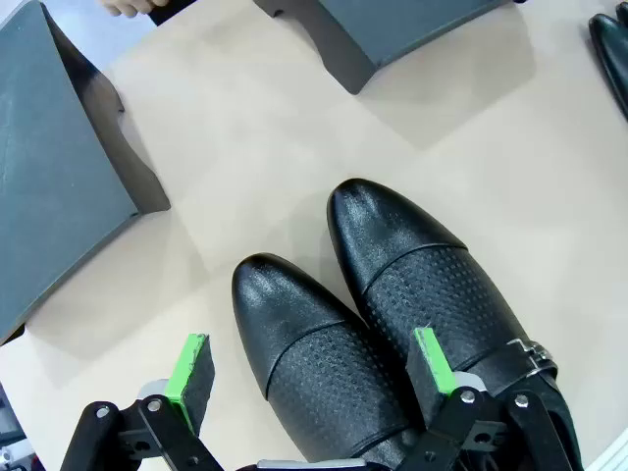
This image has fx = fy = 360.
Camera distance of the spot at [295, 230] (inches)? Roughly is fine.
10 inches.

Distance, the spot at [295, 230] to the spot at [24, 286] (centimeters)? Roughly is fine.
22 centimeters.

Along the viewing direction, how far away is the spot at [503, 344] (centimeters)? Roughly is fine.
16 centimeters.

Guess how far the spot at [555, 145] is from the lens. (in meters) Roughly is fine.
0.25 meters.

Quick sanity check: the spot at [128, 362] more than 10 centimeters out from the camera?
Yes.

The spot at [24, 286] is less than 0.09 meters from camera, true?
No.

